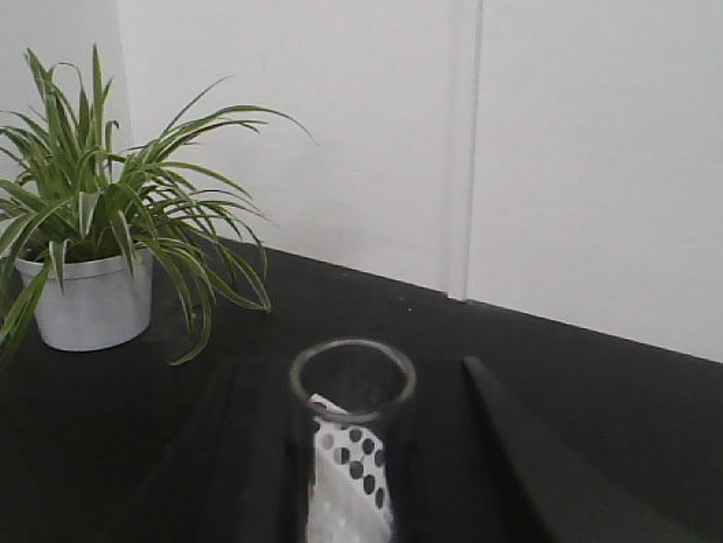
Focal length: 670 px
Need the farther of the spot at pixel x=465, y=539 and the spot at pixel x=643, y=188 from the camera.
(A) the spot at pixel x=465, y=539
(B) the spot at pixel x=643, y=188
B
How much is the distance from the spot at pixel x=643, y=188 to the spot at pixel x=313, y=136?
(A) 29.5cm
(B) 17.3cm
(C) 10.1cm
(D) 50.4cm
D
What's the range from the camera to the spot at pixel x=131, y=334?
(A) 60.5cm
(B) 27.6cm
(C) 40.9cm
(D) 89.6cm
D
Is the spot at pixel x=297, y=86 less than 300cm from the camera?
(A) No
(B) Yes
B
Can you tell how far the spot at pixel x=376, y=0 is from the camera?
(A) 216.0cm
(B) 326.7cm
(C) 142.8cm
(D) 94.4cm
D
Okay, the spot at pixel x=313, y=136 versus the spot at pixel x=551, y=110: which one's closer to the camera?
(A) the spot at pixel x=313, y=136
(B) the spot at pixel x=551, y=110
B
